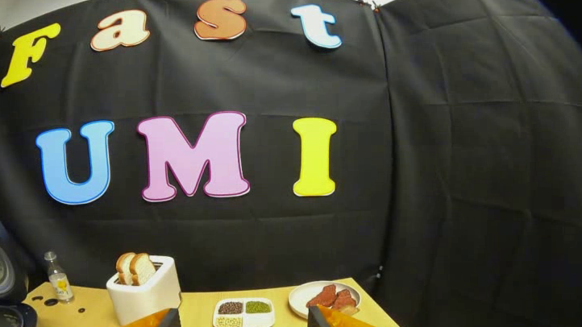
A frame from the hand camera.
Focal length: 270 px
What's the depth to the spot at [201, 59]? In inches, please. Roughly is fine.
32 inches
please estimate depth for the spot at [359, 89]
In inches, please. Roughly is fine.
40 inches
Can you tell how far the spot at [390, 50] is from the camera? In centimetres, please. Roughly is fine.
108 centimetres
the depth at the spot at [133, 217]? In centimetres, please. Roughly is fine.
70 centimetres
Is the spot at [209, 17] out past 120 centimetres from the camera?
no
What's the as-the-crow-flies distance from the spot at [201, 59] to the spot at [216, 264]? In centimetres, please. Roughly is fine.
82 centimetres
